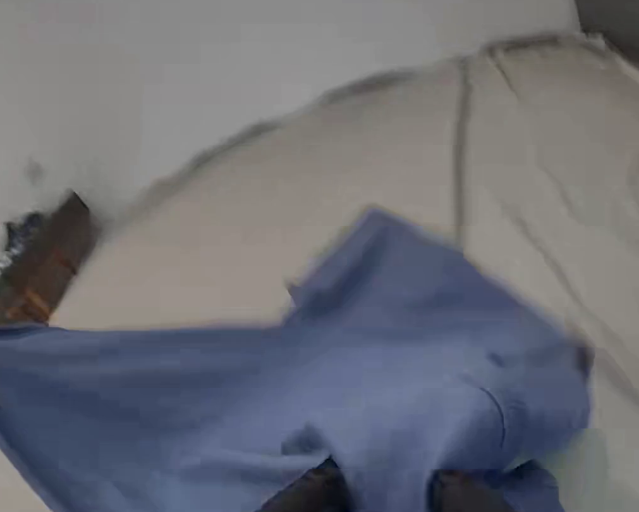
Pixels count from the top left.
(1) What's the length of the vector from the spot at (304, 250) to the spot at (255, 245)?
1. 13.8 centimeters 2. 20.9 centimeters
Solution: 1. 13.8 centimeters
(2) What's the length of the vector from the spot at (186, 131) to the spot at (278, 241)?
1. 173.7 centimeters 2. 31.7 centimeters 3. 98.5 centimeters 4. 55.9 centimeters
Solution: 3. 98.5 centimeters
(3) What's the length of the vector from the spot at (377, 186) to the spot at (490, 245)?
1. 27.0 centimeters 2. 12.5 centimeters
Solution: 1. 27.0 centimeters
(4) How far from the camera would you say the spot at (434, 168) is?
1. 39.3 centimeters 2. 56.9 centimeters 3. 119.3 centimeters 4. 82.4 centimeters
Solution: 2. 56.9 centimeters
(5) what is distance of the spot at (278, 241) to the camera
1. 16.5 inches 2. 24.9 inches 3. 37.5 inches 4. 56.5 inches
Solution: 2. 24.9 inches
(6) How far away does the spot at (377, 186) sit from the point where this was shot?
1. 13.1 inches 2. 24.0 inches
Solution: 2. 24.0 inches
